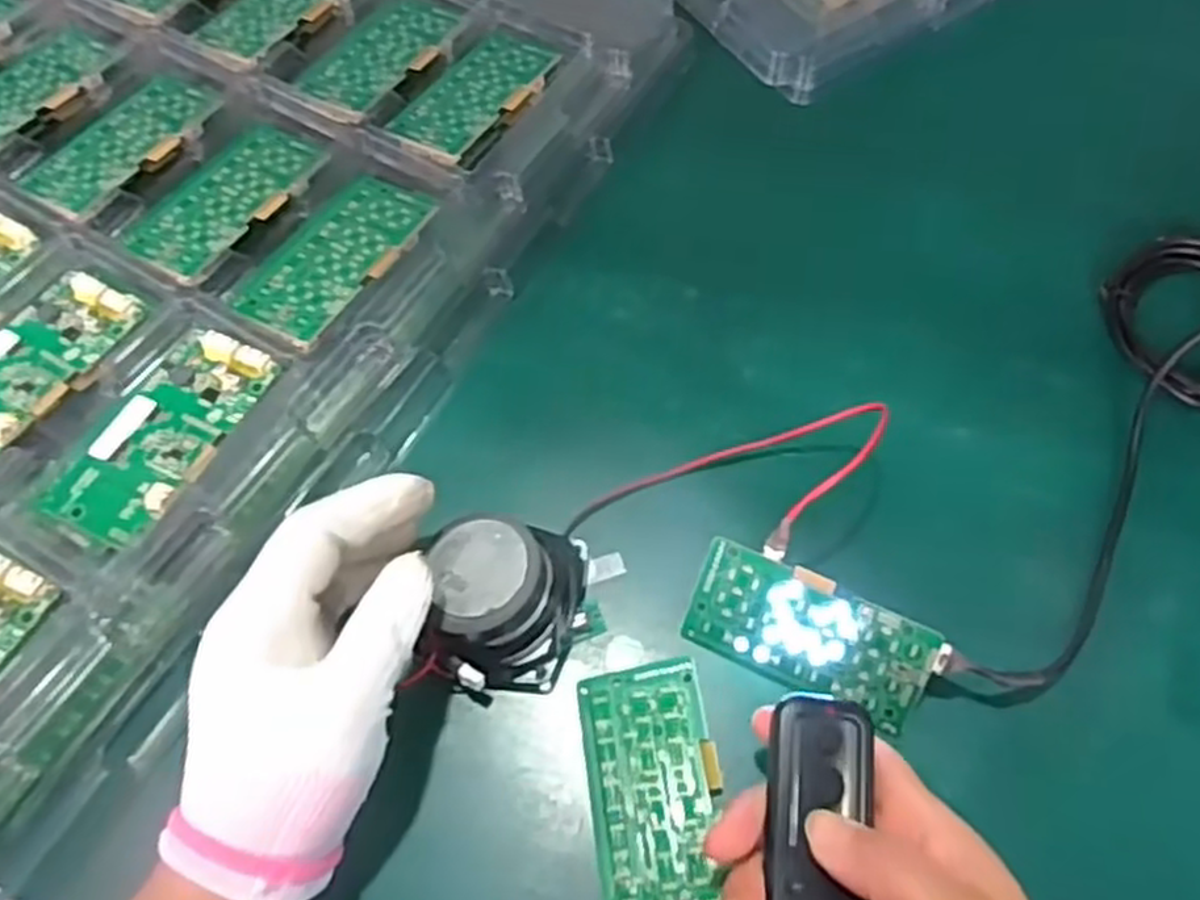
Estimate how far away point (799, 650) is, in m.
0.361
